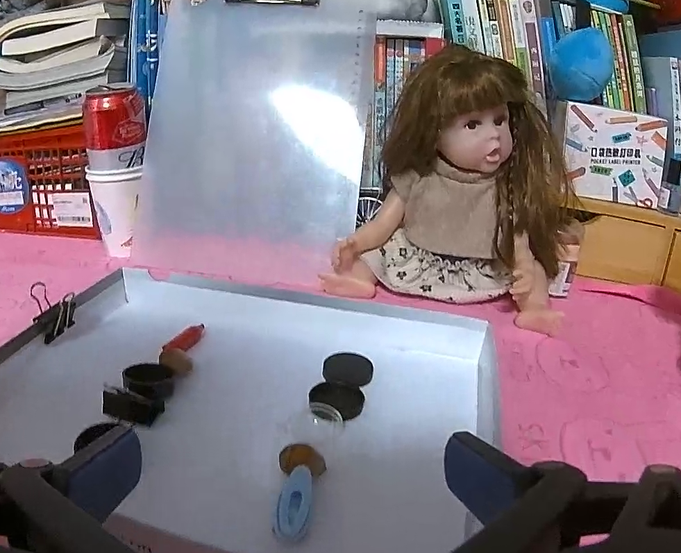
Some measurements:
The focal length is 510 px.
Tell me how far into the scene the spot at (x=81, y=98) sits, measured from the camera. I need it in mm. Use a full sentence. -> In camera coordinates, the spot at (x=81, y=98) has a depth of 506mm.
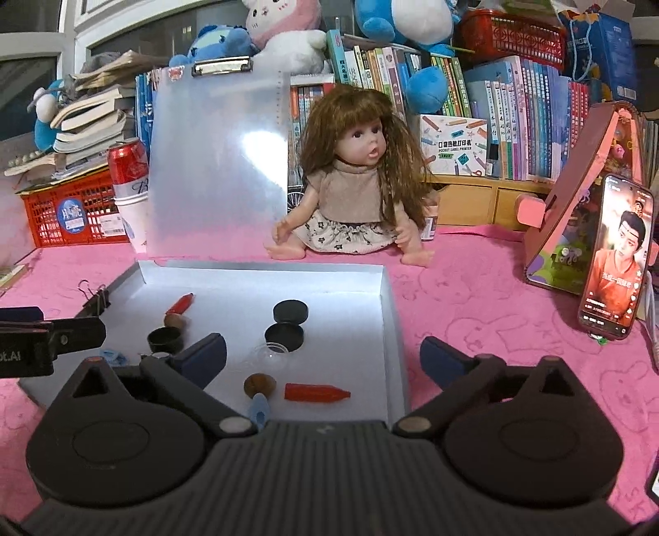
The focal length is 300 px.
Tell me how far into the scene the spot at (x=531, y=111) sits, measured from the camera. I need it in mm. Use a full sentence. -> In camera coordinates, the spot at (x=531, y=111) has a depth of 417mm.
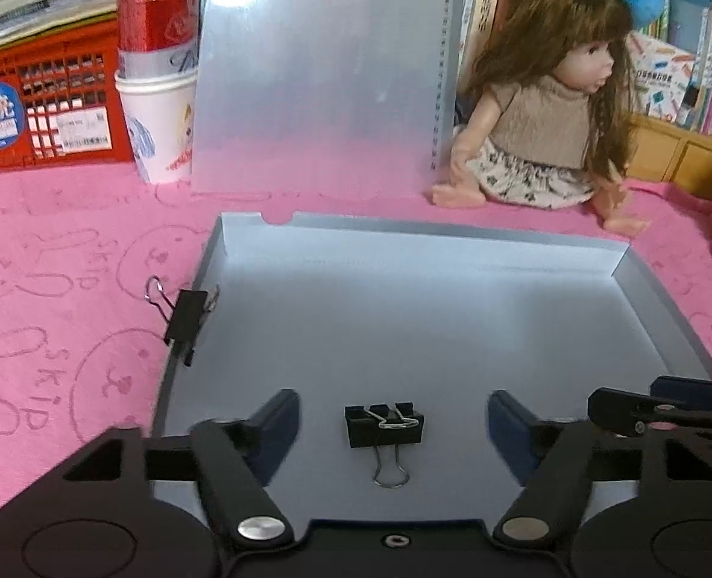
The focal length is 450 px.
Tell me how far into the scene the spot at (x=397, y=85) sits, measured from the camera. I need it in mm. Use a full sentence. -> In camera coordinates, the spot at (x=397, y=85) has a depth of 361mm.
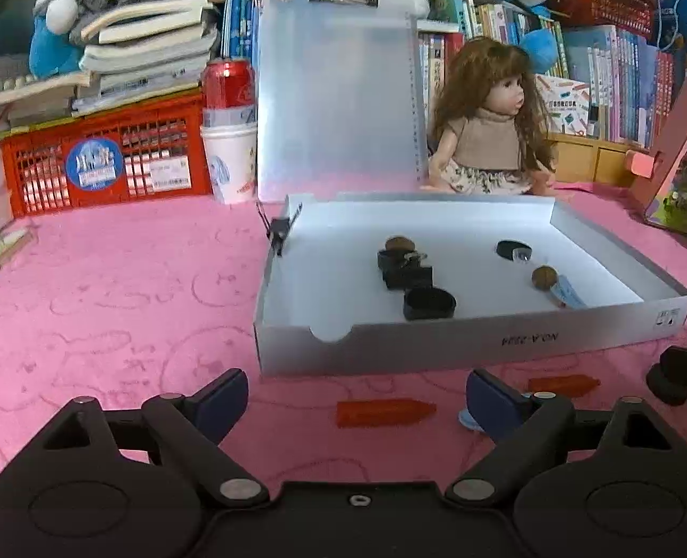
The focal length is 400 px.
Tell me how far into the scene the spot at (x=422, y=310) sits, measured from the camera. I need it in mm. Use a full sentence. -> In camera coordinates, the spot at (x=422, y=310) has a depth of 246mm.
